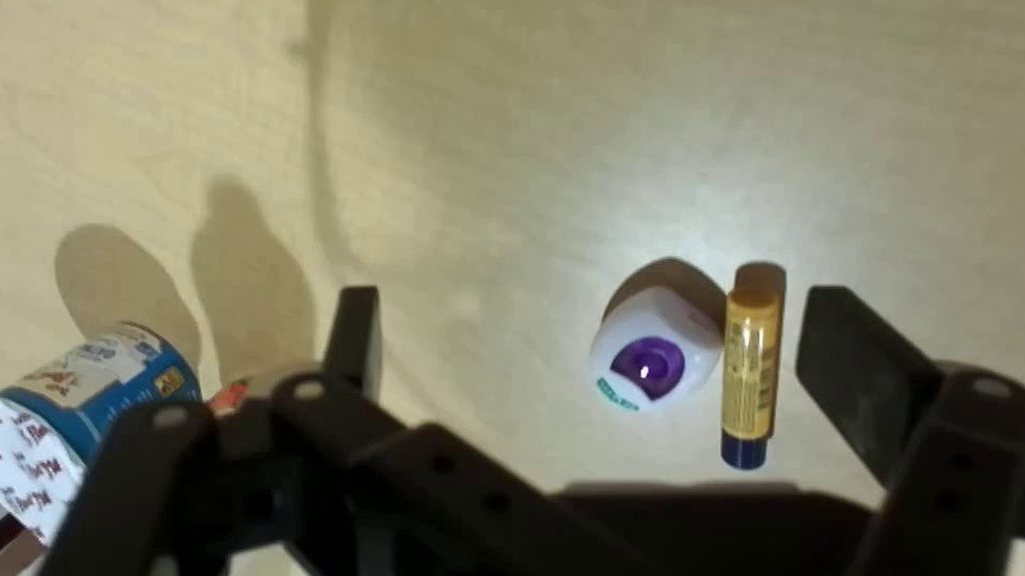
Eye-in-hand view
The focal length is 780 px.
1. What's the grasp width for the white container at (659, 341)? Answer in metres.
0.04 m
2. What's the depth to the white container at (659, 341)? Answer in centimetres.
27 cm
